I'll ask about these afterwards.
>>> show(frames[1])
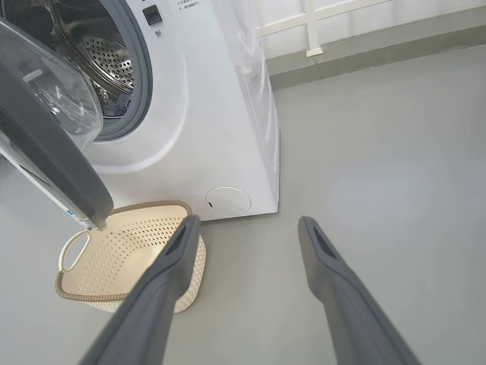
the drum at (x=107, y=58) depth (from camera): 669mm
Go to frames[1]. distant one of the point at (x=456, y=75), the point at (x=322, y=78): the point at (x=322, y=78)
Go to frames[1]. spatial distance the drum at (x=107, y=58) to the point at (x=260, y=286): 697mm
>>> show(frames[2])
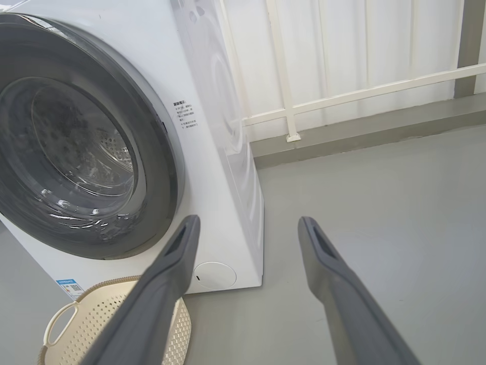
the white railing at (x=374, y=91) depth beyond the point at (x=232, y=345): 566mm
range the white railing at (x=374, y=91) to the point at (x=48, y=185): 1211mm
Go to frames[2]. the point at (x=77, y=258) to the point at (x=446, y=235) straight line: 913mm
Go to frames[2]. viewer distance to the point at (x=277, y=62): 1022mm
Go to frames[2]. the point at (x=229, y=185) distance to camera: 480mm
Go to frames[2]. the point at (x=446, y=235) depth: 610mm
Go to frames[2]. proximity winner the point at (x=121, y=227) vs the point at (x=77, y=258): the point at (x=121, y=227)
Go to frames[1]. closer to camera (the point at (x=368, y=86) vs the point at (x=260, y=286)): the point at (x=260, y=286)
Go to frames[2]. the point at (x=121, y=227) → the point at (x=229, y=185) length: 238mm
